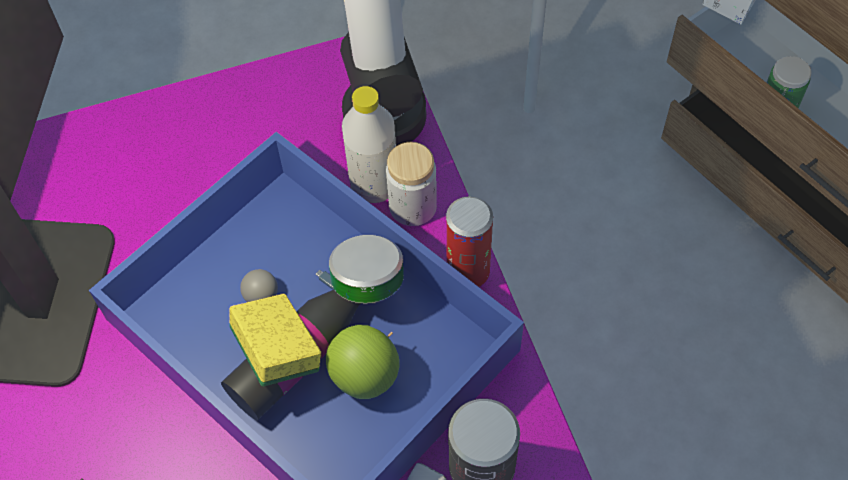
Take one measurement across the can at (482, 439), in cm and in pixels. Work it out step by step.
Physical size ≈ 7.2 cm
Endpoints: (449, 439), (519, 439)
Size in pixels = 519 − 449 = 70 px
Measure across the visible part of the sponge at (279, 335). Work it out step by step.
Physical size ≈ 7.5 cm
Endpoints: (245, 354), (303, 323)
Size in pixels = √((303 − 245)² + (354 − 323)²) = 66 px
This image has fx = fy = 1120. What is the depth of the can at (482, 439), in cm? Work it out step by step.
Distance = focal length × physical size ÷ size in pixels = 1120 × 7.2 ÷ 70 = 115.2 cm
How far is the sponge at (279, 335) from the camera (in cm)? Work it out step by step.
Distance = focal length × physical size ÷ size in pixels = 1120 × 7.5 ÷ 66 = 127.3 cm
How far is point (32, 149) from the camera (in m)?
1.490
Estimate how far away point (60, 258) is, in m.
1.392
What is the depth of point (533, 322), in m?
2.375
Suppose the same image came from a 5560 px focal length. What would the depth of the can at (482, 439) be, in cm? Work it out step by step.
Distance = focal length × physical size ÷ size in pixels = 5560 × 7.2 ÷ 70 = 571.9 cm
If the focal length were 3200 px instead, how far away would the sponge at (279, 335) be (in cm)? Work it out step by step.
Distance = focal length × physical size ÷ size in pixels = 3200 × 7.5 ÷ 66 = 363.6 cm
